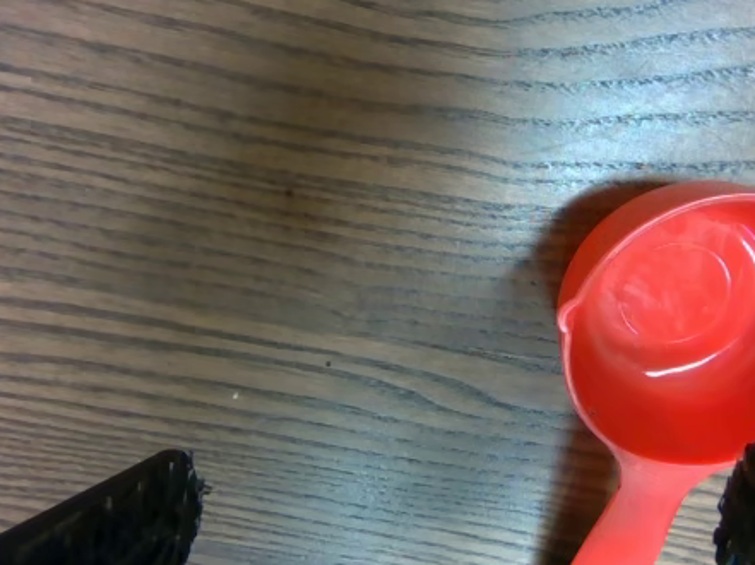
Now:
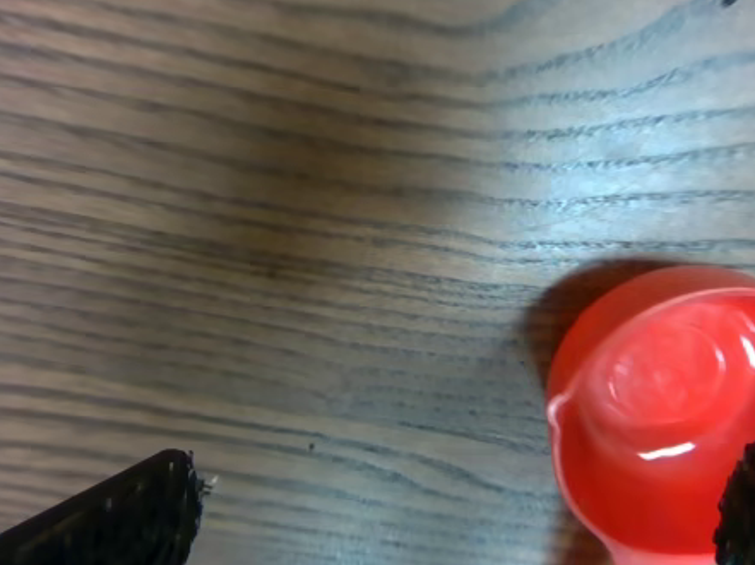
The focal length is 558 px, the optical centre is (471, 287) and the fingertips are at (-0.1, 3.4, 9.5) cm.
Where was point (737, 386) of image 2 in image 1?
[744, 304]
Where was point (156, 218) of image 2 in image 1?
[176, 137]
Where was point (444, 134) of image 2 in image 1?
[459, 52]
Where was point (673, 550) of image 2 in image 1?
[681, 461]
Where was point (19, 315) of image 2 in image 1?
[46, 234]
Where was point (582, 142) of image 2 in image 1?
[596, 61]
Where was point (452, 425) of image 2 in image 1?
[465, 345]
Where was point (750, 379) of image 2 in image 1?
out of view
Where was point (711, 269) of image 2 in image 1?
[721, 187]
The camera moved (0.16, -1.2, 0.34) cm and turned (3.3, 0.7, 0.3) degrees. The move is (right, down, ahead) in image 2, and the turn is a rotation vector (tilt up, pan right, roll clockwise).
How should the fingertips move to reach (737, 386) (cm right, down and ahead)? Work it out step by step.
Match in image 1: (744, 304)
Lens distortion: small
Without the rotation = (744, 304) rotated by (-3.3, -0.7, -0.3) degrees = (737, 335)
Disparity in y = 335 - 386 = -51 px
Pixels from centre = 335 - 287 = 48 px
Depth = (focal length * move down - pixels from centre * move ahead) / disparity = (558 * (-1.2) - 48 * 0.34) / (-51) = (-669.6 - 16.32) / (-51) = -685.92 / (-51) = 13.4 cm
Right of the camera = (x - centre x) * depth / focal length = (737 - 471) * 13.4 / 558 = 6.4 cm
Down from the camera = (y - centre y) * depth / focal length = (386 - 287) * 13.4 / 558 = 2.4 cm
Offset = (right, down, depth) - fingertips = (6.4, 2.4, 13.4) - (-0.1, 3.4, 9.5) = (6.5, -1.0, 3.9) cm
Between the fingers? no
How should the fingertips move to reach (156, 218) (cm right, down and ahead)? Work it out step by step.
Match in image 1: (176, 137)
Lens distortion: small
Without the rotation = (176, 137) rotated by (-3.3, -0.7, -0.3) degrees = (171, 172)
Disparity in y = 172 - 218 = -46 px
Pixels from centre = 172 - 287 = -115 px
Depth = (focal length * move down - pixels from centre * move ahead) / disparity = (558 * (-1.2) - (-115) * 0.34) / (-46) = (-669.6 - (-39.1)) / (-46) = -630.5 / (-46) = 13.7 cm
Right of the camera = (x - centre x) * depth / focal length = (156 - 471) * 13.7 / 558 = -7.7 cm
Down from the camera = (y - centre y) * depth / focal length = (218 - 287) * 13.7 / 558 = -1.7 cm
Offset = (right, down, depth) - fingertips = (-7.7, -1.7, 13.7) - (-0.1, 3.4, 9.5) = (-7.6, -5.1, 4.2) cm
Between the fingers? no
